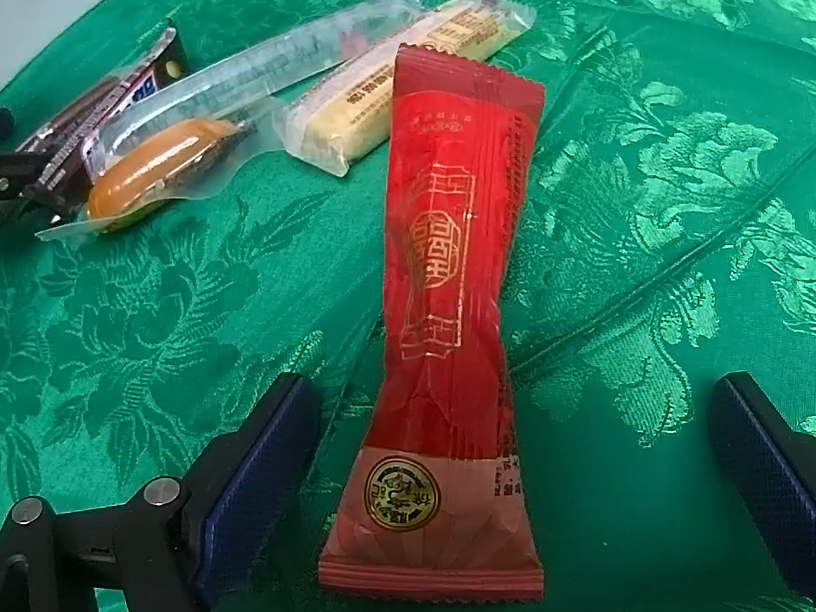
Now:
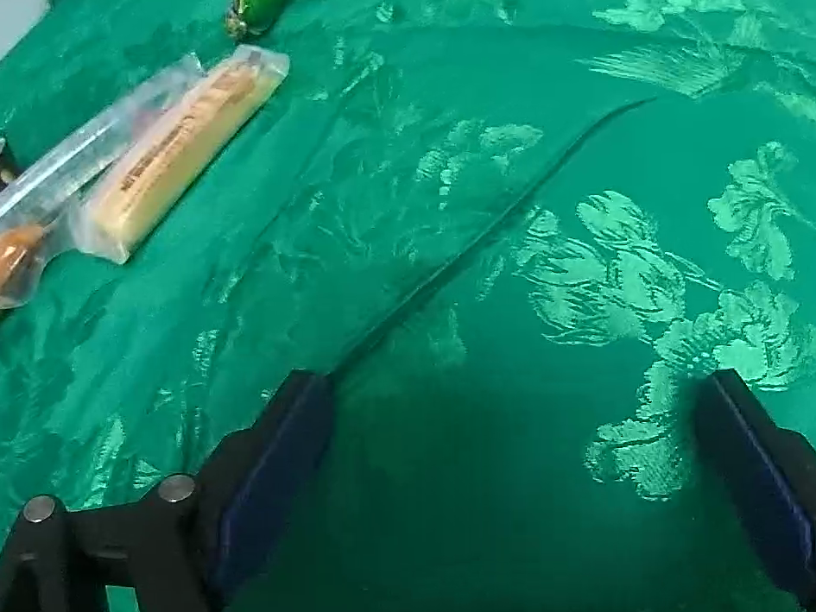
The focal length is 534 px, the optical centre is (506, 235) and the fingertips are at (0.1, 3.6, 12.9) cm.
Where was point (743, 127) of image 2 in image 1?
out of view
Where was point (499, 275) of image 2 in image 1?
[748, 260]
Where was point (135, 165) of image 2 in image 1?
[363, 79]
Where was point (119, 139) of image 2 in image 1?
[328, 53]
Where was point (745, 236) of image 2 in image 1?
out of view
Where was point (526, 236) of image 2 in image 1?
[769, 229]
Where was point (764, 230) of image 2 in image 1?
out of view
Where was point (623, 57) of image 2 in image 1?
out of view
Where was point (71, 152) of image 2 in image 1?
[270, 54]
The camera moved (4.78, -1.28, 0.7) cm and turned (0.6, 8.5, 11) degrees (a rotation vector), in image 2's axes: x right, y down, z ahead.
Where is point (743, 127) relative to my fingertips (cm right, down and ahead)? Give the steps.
In image 1: out of view, so can't triangulate
Depth ≈ 17.2 cm
Right of the camera ≈ 8.3 cm
Down from the camera ≈ -3.8 cm
From the fingertips = (right, down, depth) − fingertips = (8.3, -3.8, 17.2) − (0.1, 3.6, 12.9) = (8.2, -7.4, 4.3) cm
Would the fingertips close on that exact spot? no
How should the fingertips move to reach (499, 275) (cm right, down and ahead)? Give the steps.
In image 1: (748, 260)
Lens distortion: too large to triangulate
Depth ≈ 13.8 cm
Right of the camera = (x − centre x) × depth / focal length = (499 − 506) × 13.8 / 534 = -0.2 cm
Down from the camera = (y − centre y) × depth / focal length = (275 − 235) × 13.8 / 534 = 1.0 cm
From the fingertips = (right, down, depth) − fingertips = (-0.2, 1.0, 13.8) − (0.1, 3.6, 12.9) = (-0.3, -2.6, 0.9) cm
Would the fingertips close on that exact spot? no
